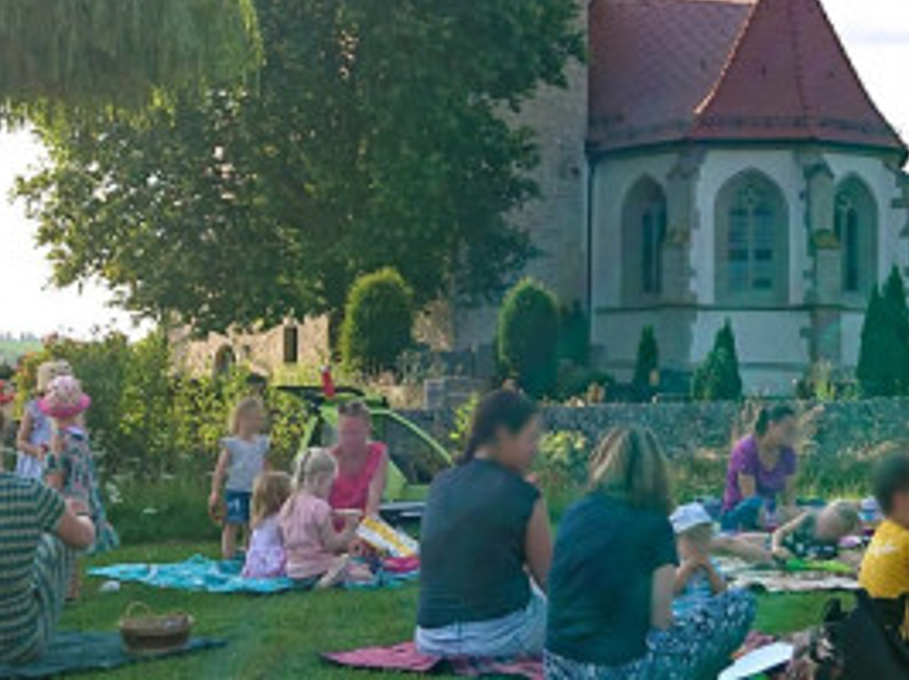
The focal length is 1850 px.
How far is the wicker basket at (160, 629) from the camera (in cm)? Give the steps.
Edges: (117, 625), (193, 625)
True span ≈ 38.9 cm
Span in pixels = 193 - 117 = 76 px
Depth = focal length · true span / span in pixels = 1850 · 38.9 / 76 = 946.9 cm
